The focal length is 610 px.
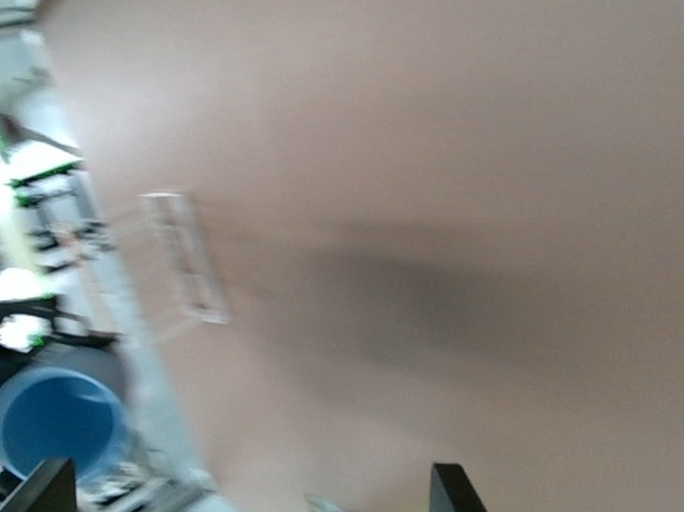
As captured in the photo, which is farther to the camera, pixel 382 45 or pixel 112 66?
pixel 112 66

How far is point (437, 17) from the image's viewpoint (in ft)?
1.47

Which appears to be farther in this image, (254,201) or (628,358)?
(254,201)

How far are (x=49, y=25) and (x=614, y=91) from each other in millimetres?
1031

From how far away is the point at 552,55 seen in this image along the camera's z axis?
396 millimetres

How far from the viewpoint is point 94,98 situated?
1.04 m

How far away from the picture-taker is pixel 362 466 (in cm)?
82.2

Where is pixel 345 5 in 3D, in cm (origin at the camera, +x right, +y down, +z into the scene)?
(0.2, -21.3, 51.1)

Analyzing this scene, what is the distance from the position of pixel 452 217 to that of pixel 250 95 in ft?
0.94

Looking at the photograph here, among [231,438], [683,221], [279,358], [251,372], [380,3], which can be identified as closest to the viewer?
[683,221]

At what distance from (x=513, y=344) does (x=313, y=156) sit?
0.27 meters

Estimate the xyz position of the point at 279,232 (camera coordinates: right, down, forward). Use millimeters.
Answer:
(-78, -29, 742)

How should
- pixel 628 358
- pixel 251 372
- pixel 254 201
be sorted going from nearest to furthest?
pixel 628 358 < pixel 254 201 < pixel 251 372

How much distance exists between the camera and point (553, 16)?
1.262ft

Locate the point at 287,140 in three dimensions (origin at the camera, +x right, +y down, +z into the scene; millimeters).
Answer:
(-60, -125, 653)

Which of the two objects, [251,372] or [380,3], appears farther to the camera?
[251,372]

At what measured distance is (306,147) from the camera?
0.63 metres

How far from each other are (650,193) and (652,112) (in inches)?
2.01

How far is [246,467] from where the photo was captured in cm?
120.2

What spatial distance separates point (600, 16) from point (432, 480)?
0.32 meters

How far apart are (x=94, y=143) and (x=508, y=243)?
912 mm

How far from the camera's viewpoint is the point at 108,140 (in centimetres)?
106.7

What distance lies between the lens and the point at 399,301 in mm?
619
